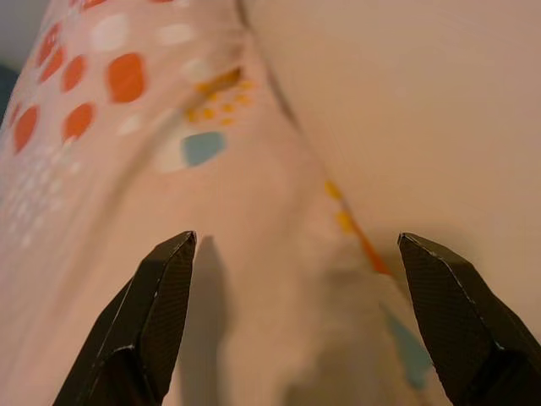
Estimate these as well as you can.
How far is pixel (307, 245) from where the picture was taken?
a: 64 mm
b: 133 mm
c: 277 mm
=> b
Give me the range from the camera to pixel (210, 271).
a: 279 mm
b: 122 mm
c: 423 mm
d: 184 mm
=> b
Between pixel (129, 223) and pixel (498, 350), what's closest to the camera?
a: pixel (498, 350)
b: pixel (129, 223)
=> a
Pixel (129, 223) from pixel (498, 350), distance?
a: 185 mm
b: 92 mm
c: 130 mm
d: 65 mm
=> c
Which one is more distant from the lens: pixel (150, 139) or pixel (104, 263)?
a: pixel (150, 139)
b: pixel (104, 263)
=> a
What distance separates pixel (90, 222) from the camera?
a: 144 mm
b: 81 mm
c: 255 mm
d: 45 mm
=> a
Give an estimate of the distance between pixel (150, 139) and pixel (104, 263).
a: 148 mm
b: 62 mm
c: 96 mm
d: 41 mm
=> b
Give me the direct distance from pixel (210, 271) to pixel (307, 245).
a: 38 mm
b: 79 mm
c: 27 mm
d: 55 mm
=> a
